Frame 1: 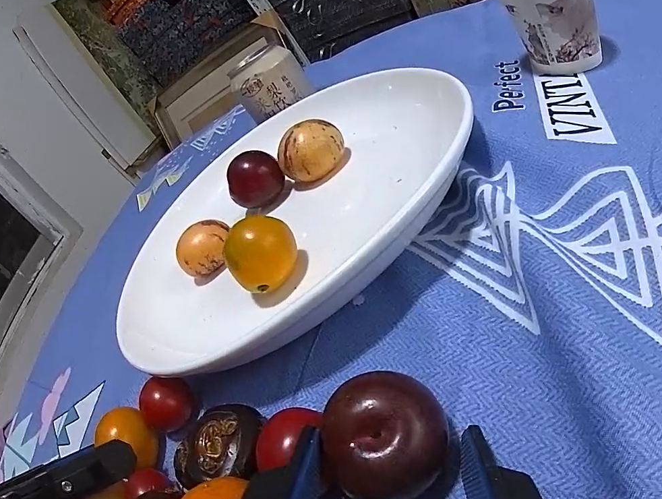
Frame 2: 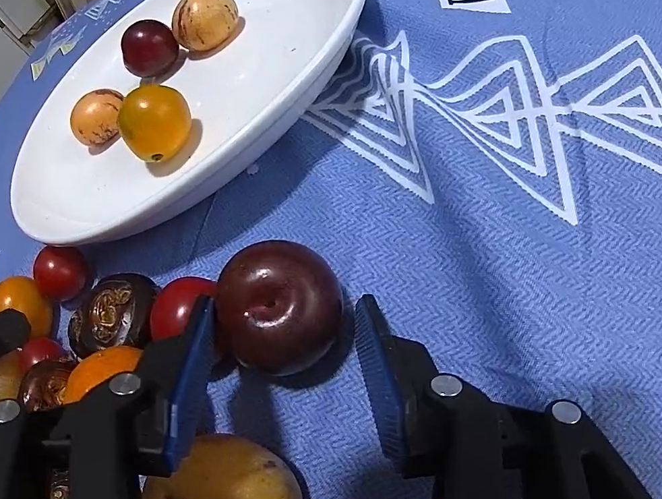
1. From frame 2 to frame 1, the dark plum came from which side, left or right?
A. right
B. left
B
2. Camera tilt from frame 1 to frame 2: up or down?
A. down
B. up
A
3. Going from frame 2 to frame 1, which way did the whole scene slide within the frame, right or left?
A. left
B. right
B
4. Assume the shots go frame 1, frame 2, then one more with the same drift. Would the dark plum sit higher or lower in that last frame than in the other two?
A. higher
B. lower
A
